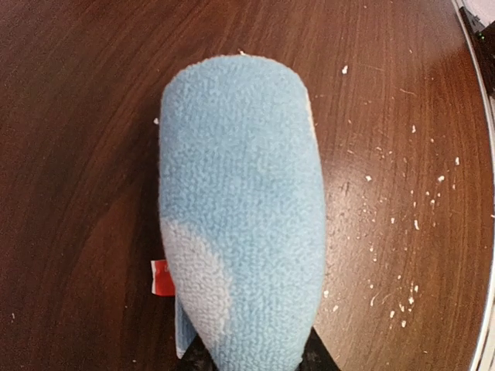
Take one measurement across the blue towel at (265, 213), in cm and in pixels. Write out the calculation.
Actual size: about 4.8 cm
Edges: (160, 213), (324, 213)
Apparent size = 324 - 160 = 164 px
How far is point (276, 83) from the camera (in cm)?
7.1
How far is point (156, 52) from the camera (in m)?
0.13
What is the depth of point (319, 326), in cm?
11.6
